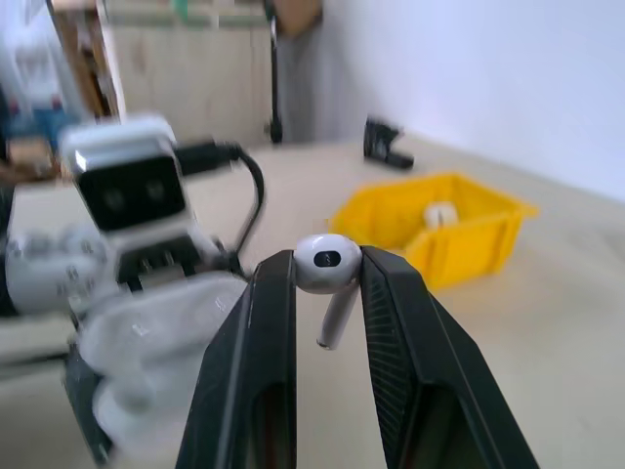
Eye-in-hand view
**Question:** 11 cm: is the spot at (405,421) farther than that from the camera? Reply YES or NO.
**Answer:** NO

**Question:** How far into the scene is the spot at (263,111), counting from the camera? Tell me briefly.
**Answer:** Depth: 108.3 cm.

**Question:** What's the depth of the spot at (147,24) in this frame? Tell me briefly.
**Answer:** 86.9 cm or so.

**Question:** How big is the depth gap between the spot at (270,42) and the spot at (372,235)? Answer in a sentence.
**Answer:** It's 54.8 cm deeper.

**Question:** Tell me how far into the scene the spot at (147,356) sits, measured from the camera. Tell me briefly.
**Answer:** Estimated at 11.5 cm.

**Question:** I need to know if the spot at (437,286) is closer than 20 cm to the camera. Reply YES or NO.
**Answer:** NO

